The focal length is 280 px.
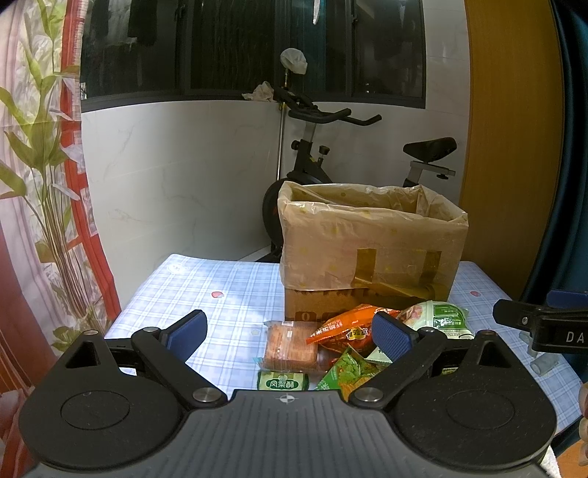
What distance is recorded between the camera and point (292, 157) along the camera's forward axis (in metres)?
1.734

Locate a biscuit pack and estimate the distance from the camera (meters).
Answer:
(291,346), 0.399 meters

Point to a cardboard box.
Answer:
(371, 254)

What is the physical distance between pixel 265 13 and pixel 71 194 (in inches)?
70.93

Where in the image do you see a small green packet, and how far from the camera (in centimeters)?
(283,381), 36.6 centimeters

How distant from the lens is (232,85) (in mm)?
1435

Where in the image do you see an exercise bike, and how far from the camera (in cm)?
(323, 147), 129.7 cm

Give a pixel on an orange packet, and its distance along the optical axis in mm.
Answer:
(349, 329), 365 mm

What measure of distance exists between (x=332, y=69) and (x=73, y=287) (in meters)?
1.810

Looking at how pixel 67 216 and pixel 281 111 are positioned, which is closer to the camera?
pixel 67 216

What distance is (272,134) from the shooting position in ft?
5.467

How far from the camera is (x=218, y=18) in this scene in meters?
1.198

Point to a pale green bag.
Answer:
(447, 318)

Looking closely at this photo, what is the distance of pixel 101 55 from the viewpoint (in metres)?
0.811

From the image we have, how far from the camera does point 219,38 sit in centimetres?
126.2

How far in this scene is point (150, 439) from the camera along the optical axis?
0.041 metres

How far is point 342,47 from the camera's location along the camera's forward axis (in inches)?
54.79

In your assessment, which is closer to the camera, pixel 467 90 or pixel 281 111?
pixel 467 90

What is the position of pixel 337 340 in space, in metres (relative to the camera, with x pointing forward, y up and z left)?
(0.377, -0.133, -0.073)

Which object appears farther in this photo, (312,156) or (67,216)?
(312,156)

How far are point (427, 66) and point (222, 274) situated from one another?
1.367 m

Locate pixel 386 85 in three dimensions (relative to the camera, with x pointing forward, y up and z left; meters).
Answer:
(1.279, 0.918, -0.560)

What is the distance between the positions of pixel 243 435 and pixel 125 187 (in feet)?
4.089
